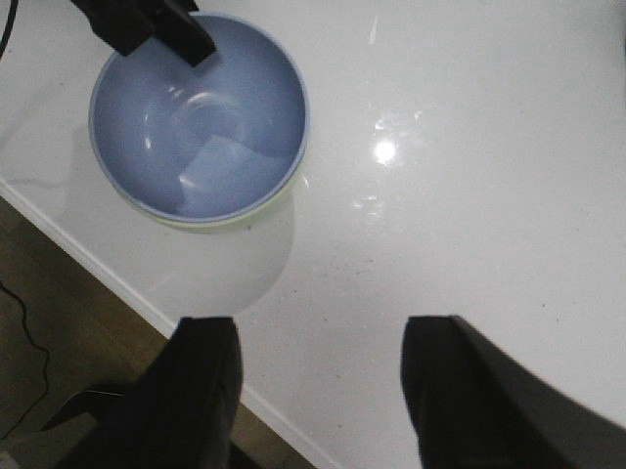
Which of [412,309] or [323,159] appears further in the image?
[323,159]

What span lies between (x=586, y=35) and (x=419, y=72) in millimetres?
157

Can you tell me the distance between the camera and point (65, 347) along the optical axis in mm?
1046

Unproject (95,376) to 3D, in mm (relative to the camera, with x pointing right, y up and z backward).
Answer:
(-451, -323, -1022)

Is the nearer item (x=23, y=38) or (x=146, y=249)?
(x=146, y=249)

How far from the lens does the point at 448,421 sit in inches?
3.15

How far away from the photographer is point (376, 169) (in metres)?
0.37

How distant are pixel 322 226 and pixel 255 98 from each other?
10.5cm

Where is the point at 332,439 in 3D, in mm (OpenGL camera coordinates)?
(14, -133, -299)

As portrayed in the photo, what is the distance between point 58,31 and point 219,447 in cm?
44.8

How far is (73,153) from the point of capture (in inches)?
14.90

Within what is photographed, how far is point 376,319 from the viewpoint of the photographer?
1.075 feet

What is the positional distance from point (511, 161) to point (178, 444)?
36.1 cm

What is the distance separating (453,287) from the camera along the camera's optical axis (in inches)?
13.26

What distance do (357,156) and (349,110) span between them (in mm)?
44

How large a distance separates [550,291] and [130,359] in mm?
923

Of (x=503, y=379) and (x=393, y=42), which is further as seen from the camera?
(x=393, y=42)

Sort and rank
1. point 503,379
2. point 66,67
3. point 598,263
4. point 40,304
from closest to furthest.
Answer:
point 503,379 < point 598,263 < point 66,67 < point 40,304

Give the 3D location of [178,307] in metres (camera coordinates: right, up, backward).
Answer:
(-0.090, -0.058, -0.331)

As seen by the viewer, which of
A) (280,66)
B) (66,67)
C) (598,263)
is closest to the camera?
(280,66)

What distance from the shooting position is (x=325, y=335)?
1.061ft

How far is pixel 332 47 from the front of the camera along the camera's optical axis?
423 millimetres

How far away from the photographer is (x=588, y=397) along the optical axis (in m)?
0.31
